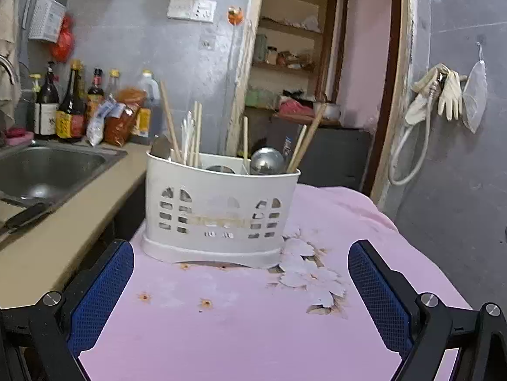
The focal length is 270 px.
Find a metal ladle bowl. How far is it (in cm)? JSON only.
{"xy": [266, 161], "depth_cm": 30.5}
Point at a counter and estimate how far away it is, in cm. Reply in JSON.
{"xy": [20, 265], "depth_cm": 20.8}
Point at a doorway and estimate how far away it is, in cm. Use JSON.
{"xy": [324, 69], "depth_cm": 208.6}
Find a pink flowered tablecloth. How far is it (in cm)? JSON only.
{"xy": [237, 343], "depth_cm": 20.0}
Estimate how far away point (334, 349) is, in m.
0.198
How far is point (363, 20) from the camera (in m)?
1.571
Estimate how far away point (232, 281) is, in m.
0.290
